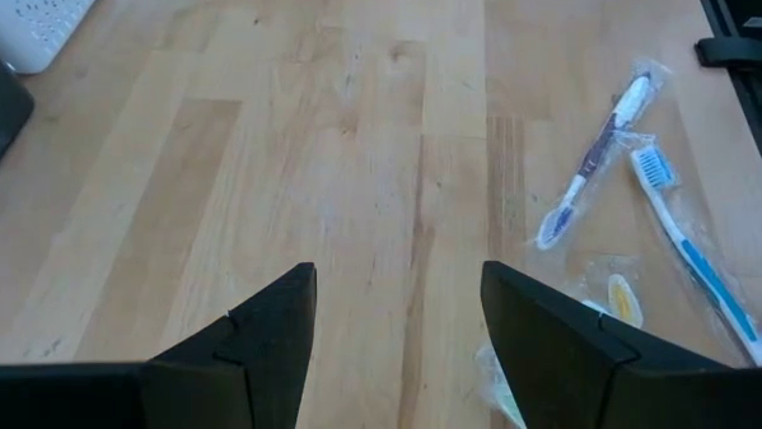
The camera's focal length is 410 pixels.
Query: Which do the jaws come closer to, the toothbrush at (625, 112) or the white basket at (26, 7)? Reply in plain English.
Result: For the toothbrush at (625, 112) versus the white basket, the item nearer the tool tip is the toothbrush.
